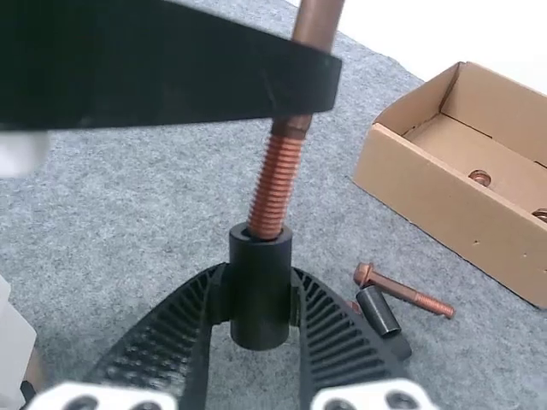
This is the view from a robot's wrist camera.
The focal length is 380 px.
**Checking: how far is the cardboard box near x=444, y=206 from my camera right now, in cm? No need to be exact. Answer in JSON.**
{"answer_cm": 31}

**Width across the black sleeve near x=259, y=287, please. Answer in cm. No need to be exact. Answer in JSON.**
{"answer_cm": 2}

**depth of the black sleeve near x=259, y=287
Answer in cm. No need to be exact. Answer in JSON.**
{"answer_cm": 12}

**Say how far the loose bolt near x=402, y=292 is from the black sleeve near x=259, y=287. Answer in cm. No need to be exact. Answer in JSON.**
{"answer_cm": 20}

